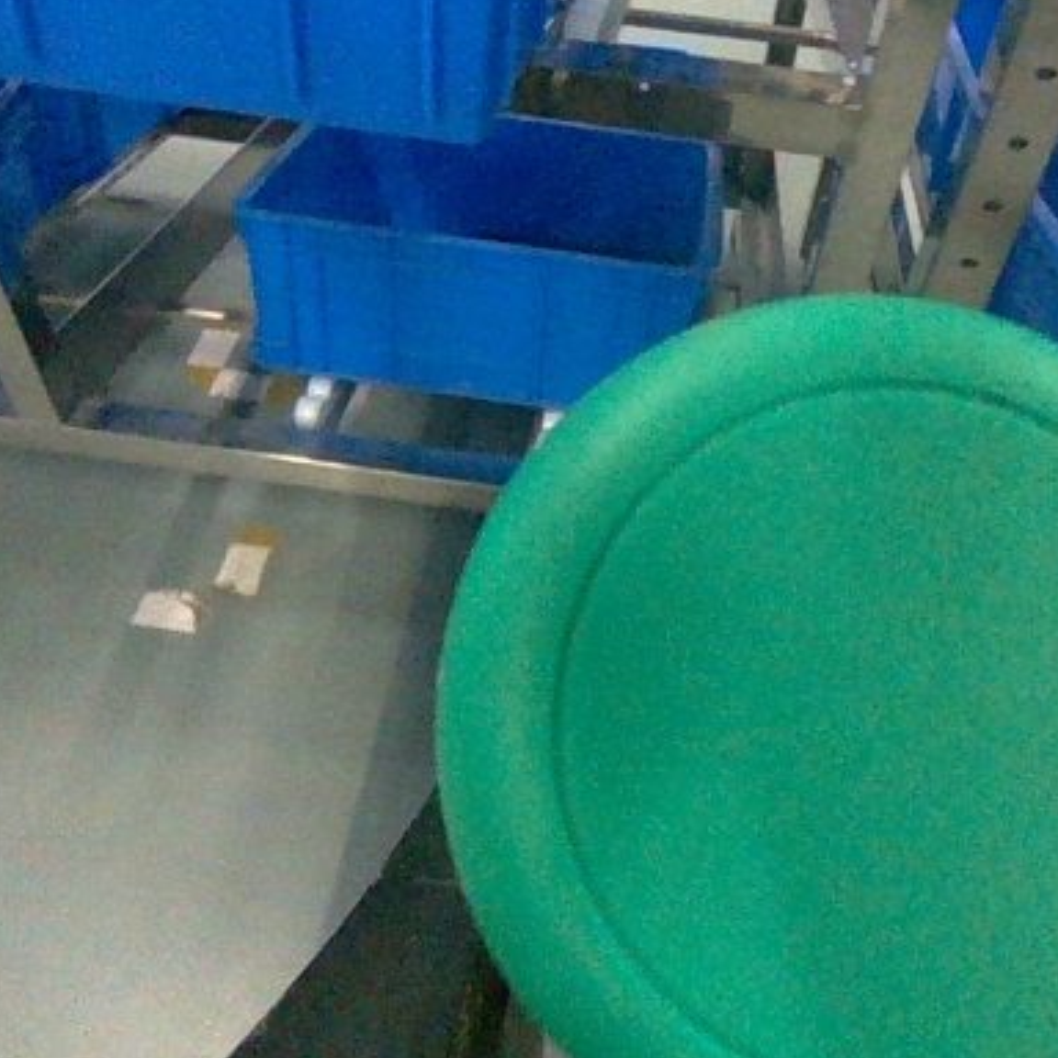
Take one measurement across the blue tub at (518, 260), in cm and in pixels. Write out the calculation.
Real span ≈ 40.6 cm
Edges: (241, 226), (706, 284)
Span in pixels = √((706 - 241)² + (284 - 226)²) = 469 px
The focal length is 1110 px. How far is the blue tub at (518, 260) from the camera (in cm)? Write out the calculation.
Depth = focal length × real span / span in pixels = 1110 × 40.6 / 469 = 96.1 cm
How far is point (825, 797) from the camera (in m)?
0.066
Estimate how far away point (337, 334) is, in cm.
101.7
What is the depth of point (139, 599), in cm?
116.5
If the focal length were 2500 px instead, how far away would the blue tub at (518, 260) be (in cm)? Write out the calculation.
Depth = focal length × real span / span in pixels = 2500 × 40.6 / 469 = 216.4 cm
